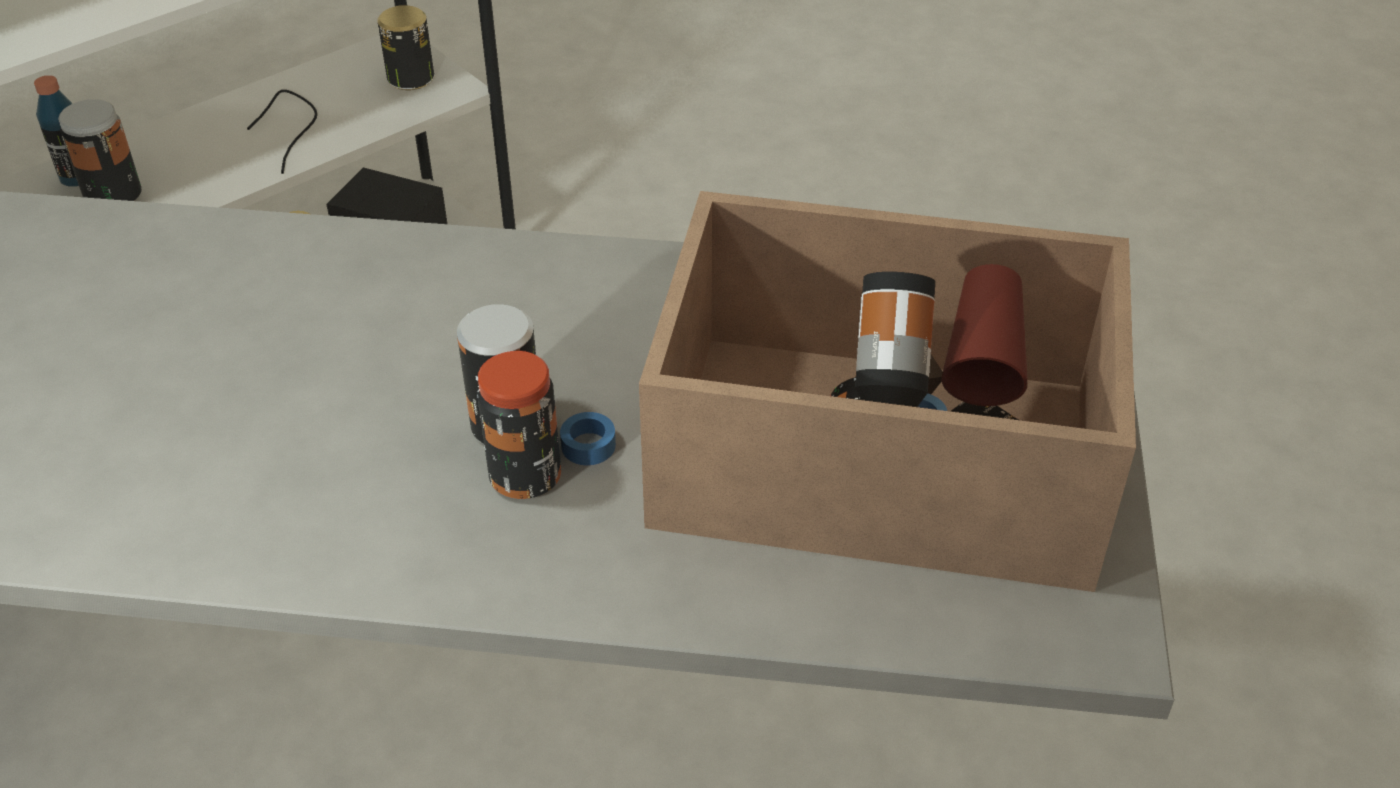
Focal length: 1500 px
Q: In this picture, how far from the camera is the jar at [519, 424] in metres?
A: 1.24 metres
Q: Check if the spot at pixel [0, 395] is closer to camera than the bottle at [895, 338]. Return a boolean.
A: false
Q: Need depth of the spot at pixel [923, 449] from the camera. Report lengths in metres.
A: 1.16 metres
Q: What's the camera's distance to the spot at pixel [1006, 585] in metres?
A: 1.24 metres
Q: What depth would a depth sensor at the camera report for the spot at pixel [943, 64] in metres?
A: 3.00 metres
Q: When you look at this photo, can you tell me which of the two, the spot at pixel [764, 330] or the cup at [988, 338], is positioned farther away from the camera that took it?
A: the spot at pixel [764, 330]
